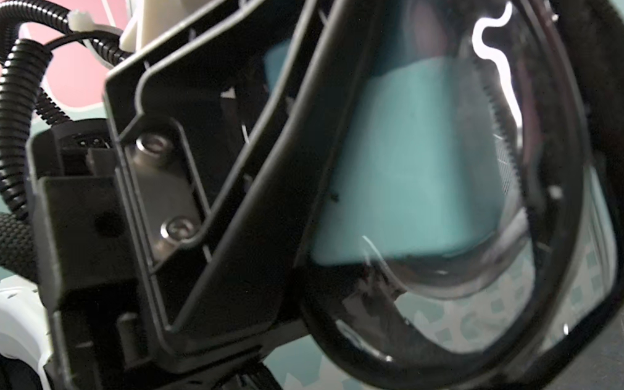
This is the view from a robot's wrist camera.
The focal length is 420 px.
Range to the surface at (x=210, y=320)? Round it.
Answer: 9 cm.
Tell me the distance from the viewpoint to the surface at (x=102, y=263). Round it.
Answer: 10 cm.
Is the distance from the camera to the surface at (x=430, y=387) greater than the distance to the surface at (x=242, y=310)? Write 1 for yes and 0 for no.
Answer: 0
